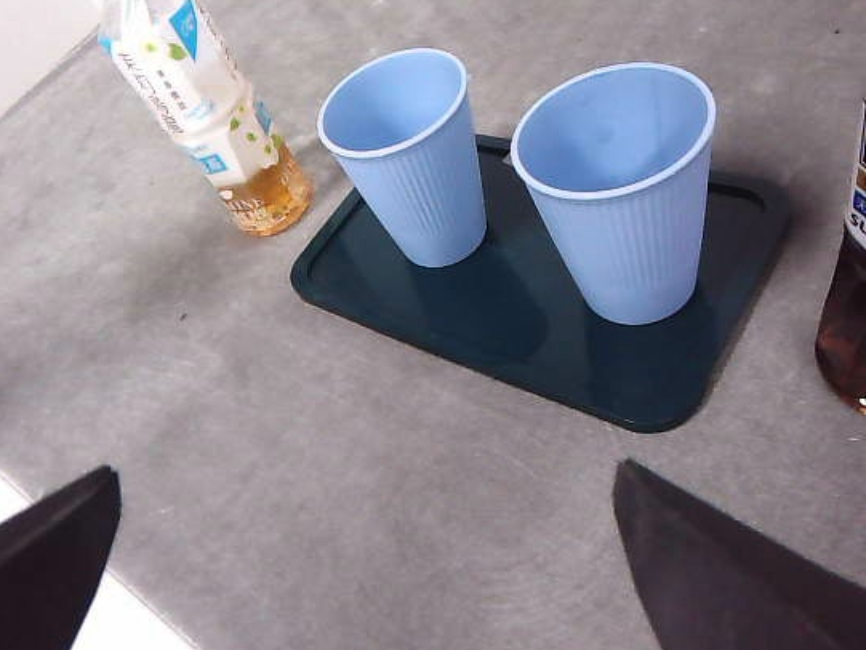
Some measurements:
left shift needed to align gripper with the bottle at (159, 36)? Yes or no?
Yes.
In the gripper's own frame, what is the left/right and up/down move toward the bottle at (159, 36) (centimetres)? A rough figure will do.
12 left, then 7 up
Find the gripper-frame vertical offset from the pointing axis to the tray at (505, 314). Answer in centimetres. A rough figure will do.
8 down
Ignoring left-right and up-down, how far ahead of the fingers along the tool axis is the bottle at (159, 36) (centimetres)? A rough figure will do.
33
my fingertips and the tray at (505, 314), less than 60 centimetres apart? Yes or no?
Yes.
